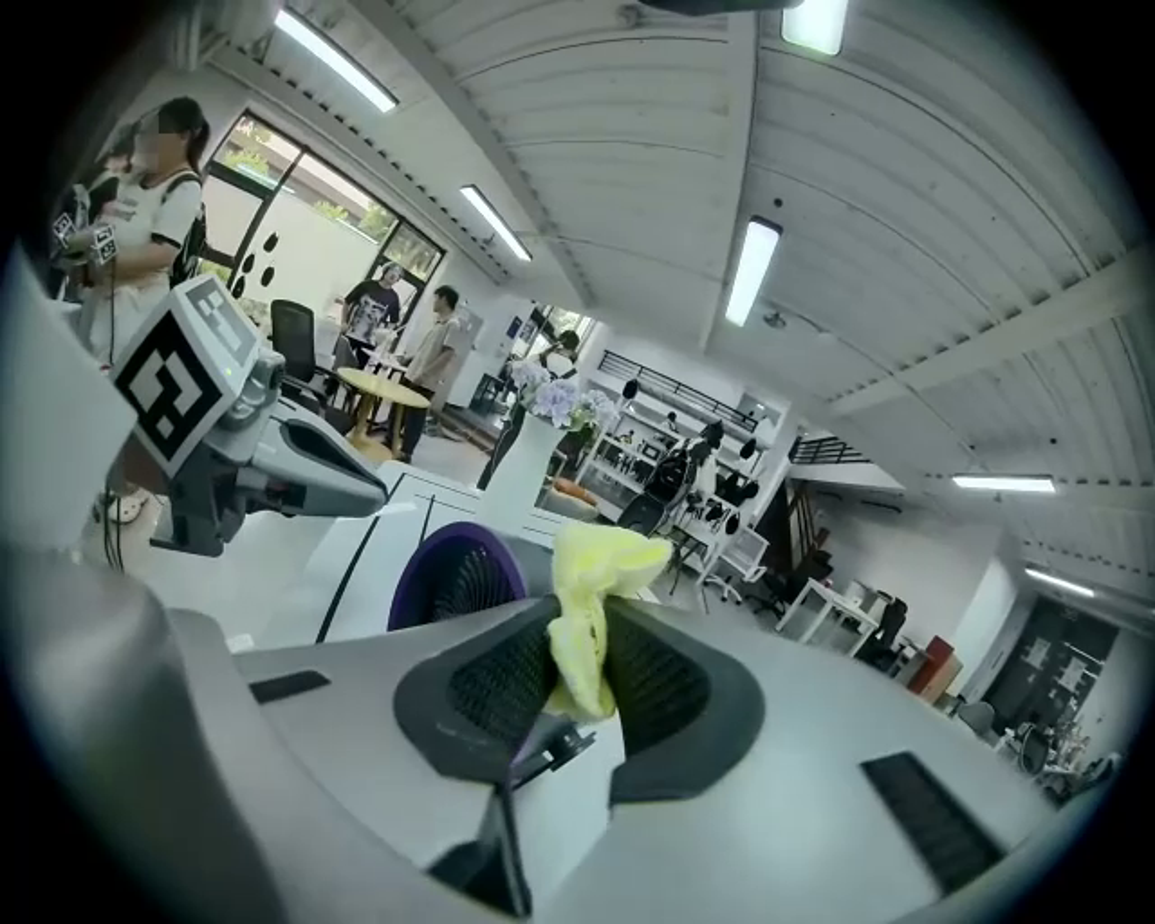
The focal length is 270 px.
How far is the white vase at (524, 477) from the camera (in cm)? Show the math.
Physical size: about 8.3 cm
Opposite edges: (498, 464), (541, 486)
Apparent size = sqrt((541 - 498)^2 + (486 - 464)^2) = 48 px
Depth = focal length * physical size / apparent size = 270 * 8.3 / 48 = 46.7 cm
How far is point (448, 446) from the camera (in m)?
3.28
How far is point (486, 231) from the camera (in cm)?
300.3
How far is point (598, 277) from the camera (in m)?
3.16
